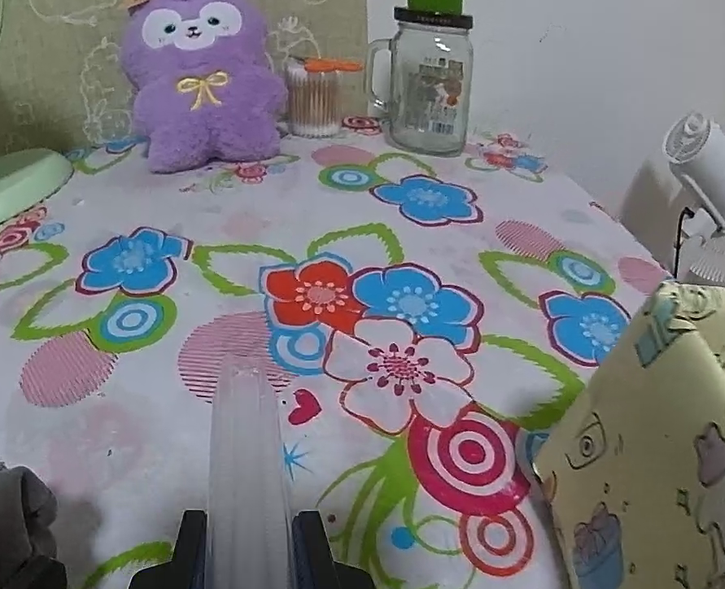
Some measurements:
Prompt: How far from the camera would you say the cotton swab box at pixel <315, 93> is?
[A] 0.47 meters
[B] 0.87 meters
Response: A

Prompt: Check whether the purple plush toy at pixel <199, 72> lies at a greater depth than the point at <394, 320>.
[A] No
[B] Yes
Response: B

Prompt: How far is it from the cotton swab box at pixel <315, 93> over to the point at <168, 462>?
[A] 0.40 meters
[B] 0.20 meters
[C] 0.10 meters
Response: A

Prompt: Next: the point at <342, 45> or the point at <615, 374>, which is closer to the camera?
[A] the point at <342, 45>
[B] the point at <615, 374>
Response: B

Prompt: Okay, the point at <421, 1> versus the point at <602, 377>: which one's closer to the camera?
[A] the point at <602, 377>
[B] the point at <421, 1>
Response: A

Prompt: Guess how far the point at <588, 470> is from the lens.
[A] 0.14 meters
[B] 0.20 meters
[C] 0.29 meters
Response: A

Prompt: the depth at the point at <168, 462>?
[A] 0.18 meters
[B] 0.10 meters
[C] 0.31 meters
Response: A

